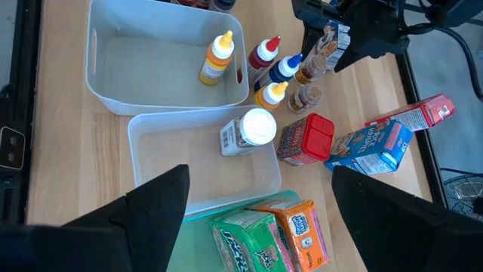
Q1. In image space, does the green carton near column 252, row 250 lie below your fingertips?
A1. Yep.

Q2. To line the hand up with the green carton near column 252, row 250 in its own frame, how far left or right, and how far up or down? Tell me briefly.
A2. Go 0.1 cm to the right and 13.8 cm down.

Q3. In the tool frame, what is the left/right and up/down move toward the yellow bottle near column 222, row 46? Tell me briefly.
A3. Shift it 3.4 cm to the left and 5.1 cm up.

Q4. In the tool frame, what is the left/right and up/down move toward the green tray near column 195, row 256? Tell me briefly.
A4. Shift it 7.3 cm to the left and 21.9 cm down.

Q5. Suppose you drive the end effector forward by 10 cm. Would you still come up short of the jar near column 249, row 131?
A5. Yep

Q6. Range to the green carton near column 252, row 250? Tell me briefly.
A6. 24.4 cm from the camera.

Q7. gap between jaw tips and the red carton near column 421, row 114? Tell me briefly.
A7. 42.2 cm in a straight line.

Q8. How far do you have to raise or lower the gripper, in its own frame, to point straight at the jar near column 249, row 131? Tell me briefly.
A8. Move the gripper 4.4 cm down.

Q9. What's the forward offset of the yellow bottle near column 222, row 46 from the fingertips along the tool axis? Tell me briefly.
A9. Looks like 23.5 cm.

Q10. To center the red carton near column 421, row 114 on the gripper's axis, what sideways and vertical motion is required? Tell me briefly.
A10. You'd move 29.2 cm to the right and 5.6 cm down.

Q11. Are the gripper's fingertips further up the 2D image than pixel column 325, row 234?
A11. Yep.

